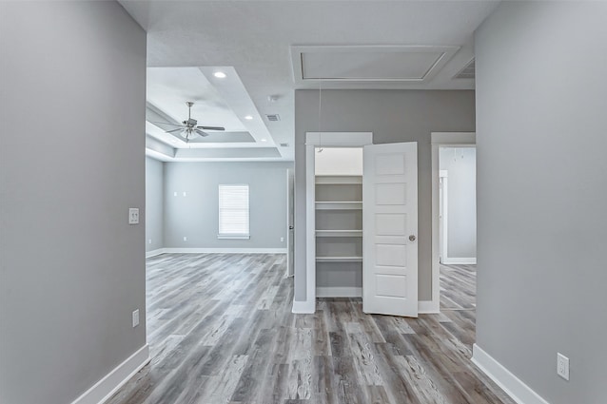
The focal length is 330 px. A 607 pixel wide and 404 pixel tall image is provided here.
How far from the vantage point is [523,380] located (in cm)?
215

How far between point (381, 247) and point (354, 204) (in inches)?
39.7

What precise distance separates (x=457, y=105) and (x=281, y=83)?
223cm

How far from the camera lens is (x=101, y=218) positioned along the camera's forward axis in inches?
87.3

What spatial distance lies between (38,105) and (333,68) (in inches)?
105

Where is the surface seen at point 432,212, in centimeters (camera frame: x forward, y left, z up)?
(412, -160, -13)

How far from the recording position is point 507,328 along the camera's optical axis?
2.34m

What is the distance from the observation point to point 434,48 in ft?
10.1

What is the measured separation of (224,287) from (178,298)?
845 millimetres

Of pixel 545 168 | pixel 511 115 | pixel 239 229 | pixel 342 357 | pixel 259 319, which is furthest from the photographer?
pixel 239 229

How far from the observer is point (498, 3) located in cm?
241

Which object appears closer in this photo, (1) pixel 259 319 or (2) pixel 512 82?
(2) pixel 512 82

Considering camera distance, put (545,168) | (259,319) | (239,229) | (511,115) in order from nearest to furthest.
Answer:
1. (545,168)
2. (511,115)
3. (259,319)
4. (239,229)

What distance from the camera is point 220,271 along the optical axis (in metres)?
6.85

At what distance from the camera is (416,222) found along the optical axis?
393cm

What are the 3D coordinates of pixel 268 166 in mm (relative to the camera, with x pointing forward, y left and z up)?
(9650, 1011, 1025)

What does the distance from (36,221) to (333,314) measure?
3158 millimetres

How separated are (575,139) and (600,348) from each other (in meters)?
1.04

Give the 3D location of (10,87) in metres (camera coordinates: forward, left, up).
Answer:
(1.56, 1.38, 0.54)

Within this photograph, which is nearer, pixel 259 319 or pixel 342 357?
pixel 342 357

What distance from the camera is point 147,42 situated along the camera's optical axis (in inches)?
117

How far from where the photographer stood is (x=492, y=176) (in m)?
2.54

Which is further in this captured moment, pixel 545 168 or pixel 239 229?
pixel 239 229
